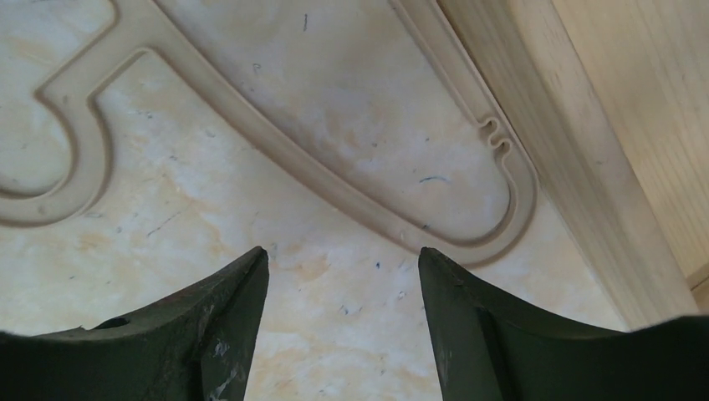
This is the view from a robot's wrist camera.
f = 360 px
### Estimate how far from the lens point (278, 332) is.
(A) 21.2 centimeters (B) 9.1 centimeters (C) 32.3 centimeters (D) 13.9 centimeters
(A)

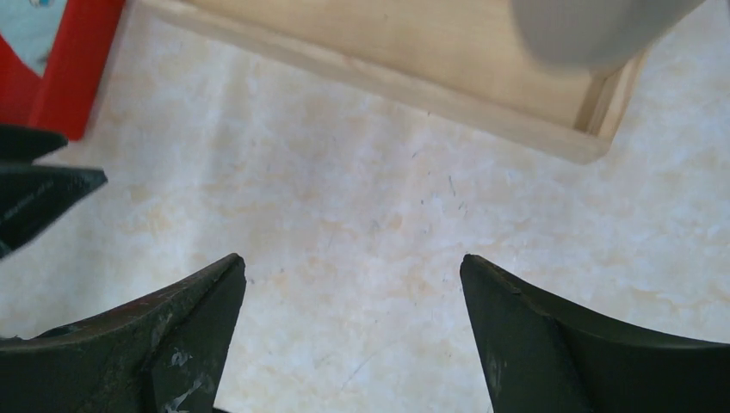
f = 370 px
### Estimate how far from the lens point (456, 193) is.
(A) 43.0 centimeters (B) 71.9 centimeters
(A)

